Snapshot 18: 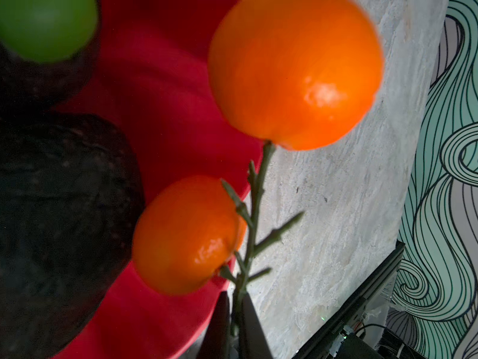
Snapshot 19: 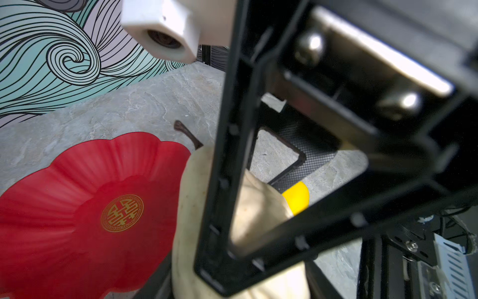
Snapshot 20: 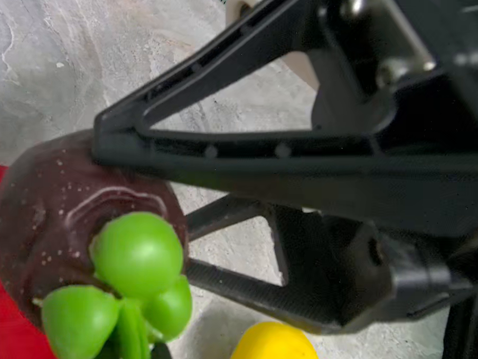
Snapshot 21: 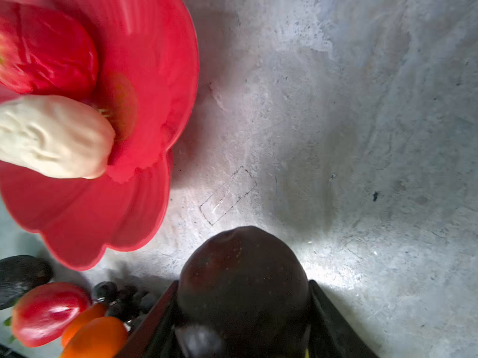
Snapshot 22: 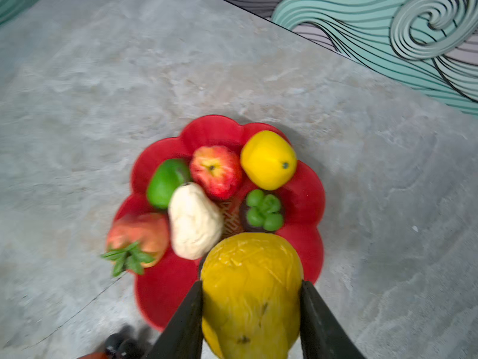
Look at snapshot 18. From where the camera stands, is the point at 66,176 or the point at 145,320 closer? point at 66,176
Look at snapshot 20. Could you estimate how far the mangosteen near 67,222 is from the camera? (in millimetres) 81
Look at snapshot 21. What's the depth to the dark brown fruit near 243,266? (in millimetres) 76
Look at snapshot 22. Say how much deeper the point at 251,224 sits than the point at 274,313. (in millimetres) 163
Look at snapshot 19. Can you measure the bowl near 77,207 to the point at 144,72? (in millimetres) 491
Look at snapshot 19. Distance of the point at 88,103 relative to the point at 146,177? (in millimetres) 321
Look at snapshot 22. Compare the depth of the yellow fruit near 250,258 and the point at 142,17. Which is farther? point at 142,17
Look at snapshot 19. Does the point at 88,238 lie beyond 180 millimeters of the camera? yes
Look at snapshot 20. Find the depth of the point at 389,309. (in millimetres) 125
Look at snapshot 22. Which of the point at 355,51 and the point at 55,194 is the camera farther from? point at 355,51
